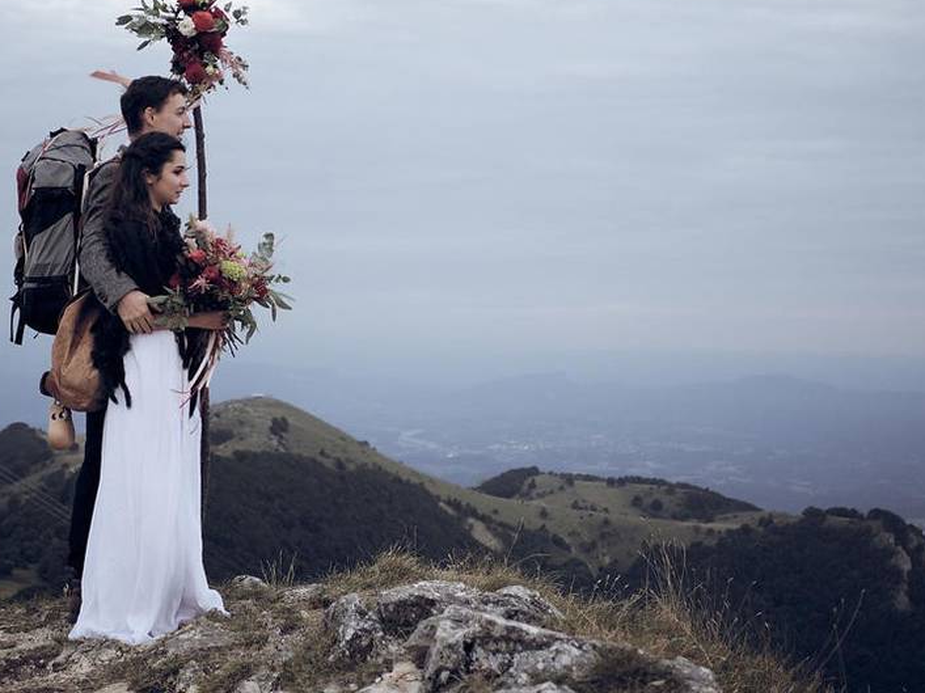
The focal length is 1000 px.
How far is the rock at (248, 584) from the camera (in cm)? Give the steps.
Opposite edges: (231, 582), (269, 586)
True size: about 32.2 cm
Size in the image = sqrt((269 - 231)^2 + (586 - 582)^2) = 38 px
Depth = focal length * true size / size in the image = 1000 * 32.2 / 38 = 847.4 cm
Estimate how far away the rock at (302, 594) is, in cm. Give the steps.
Opposite edges: (282, 597), (322, 592)
True size: about 30.2 cm
Size in the image = sqrt((322 - 282)^2 + (597 - 592)^2) = 40 px
Depth = focal length * true size / size in the image = 1000 * 30.2 / 40 = 755.0 cm
